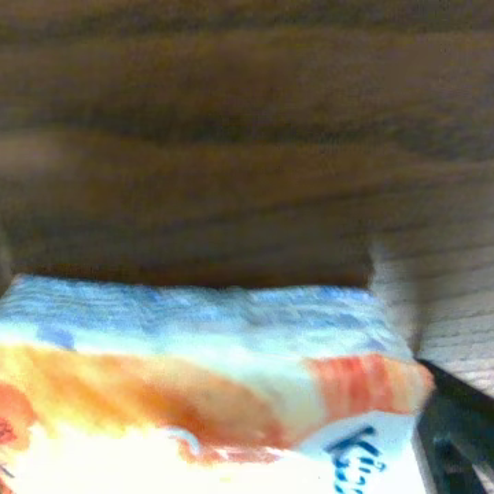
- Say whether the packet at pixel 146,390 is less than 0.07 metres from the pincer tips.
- yes
